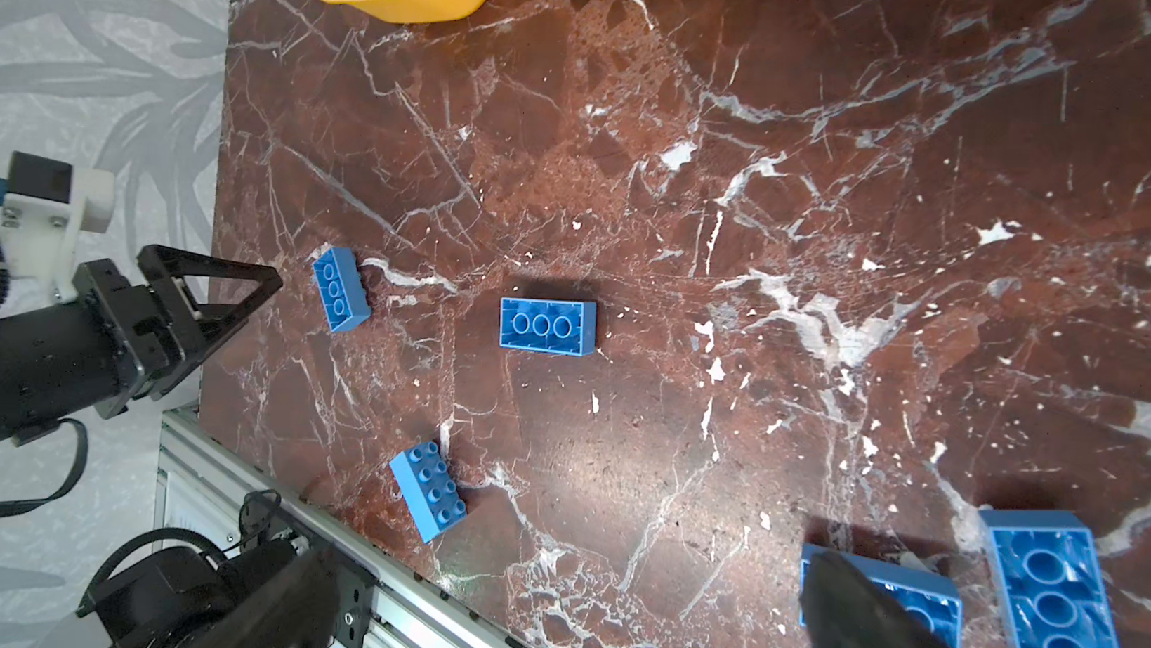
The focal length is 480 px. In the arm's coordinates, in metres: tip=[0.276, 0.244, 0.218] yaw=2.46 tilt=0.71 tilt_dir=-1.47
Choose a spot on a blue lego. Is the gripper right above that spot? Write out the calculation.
Blue lego: pixel (1046, 568)
Going straight down, the gripper lands at: (743, 398)
Offset right in the image: about 0.123 m
Offset up in the image: about -0.053 m
Image right, in the arm's axes = (cos(yaw), sin(yaw)) = (cos(2.46), sin(2.46)) = (-0.777, 0.630)
Image up, in the arm's axes = (-sin(yaw), cos(yaw)) = (-0.630, -0.777)
Move = offset right * image right + offset up * image up = 0.123 * (-0.777, 0.630) + (-0.053) * (-0.630, -0.777) = (-0.062, 0.119) m
Goal = tip + move = (0.276, 0.244) + (-0.062, 0.119) = (0.214, 0.363) m
Distance to move = sqrt((-0.062)^2 + 0.119^2) = 0.134 m
Lined up (within 0.02 m)? 0.134 >= 0.02, so no
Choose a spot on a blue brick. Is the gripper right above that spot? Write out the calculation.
Blue brick: pixel (428, 488)
Going straight down, the gripper lands at: (743, 398)
Offset right in the image: about -0.222 m
Offset up in the image: about -0.080 m
Image right, in the arm's axes = (cos(yaw), sin(yaw)) = (cos(2.46), sin(2.46)) = (-0.777, 0.630)
Image up, in the arm's axes = (-sin(yaw), cos(yaw)) = (-0.630, -0.777)
Move = offset right * image right + offset up * image up = -0.222 * (-0.777, 0.630) + (-0.080) * (-0.630, -0.777) = (0.223, -0.078) m
Goal = tip + move = (0.276, 0.244) + (0.223, -0.078) = (0.499, 0.166) m
Distance to move = sqrt(0.223^2 + (-0.078)^2) = 0.236 m
Lined up (within 0.02 m)? 0.236 >= 0.02, so no
